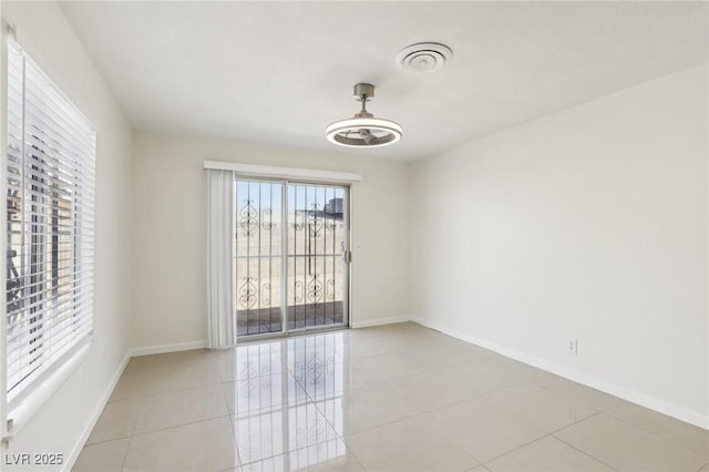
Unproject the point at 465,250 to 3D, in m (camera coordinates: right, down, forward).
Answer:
(1.40, 0.19, 4.36)

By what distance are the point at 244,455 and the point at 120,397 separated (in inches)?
55.8

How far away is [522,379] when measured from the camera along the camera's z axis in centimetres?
319

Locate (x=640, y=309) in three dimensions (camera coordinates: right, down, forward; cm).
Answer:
(223, 57, 270)

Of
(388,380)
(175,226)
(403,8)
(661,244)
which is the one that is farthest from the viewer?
(175,226)

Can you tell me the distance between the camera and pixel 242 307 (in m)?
4.38

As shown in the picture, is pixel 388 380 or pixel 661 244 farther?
pixel 388 380

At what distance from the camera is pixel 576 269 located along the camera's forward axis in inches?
123

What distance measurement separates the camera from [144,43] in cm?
212

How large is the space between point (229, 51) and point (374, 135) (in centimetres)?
126

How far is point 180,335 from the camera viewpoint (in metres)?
3.99

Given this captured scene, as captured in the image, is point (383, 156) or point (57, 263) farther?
point (383, 156)

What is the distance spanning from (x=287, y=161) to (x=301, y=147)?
259 millimetres

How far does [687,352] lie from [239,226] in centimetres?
431

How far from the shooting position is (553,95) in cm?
288

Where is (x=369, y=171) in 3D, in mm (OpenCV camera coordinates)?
(217, -942, 5043)

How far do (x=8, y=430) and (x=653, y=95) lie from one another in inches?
164

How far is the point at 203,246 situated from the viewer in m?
4.09

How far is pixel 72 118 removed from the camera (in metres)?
2.01

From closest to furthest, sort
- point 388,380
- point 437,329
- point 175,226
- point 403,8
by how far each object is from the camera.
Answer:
point 403,8 < point 388,380 < point 175,226 < point 437,329

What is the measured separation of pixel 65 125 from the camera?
6.29 feet

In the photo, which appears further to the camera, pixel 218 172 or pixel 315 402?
pixel 218 172

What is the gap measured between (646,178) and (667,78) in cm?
73
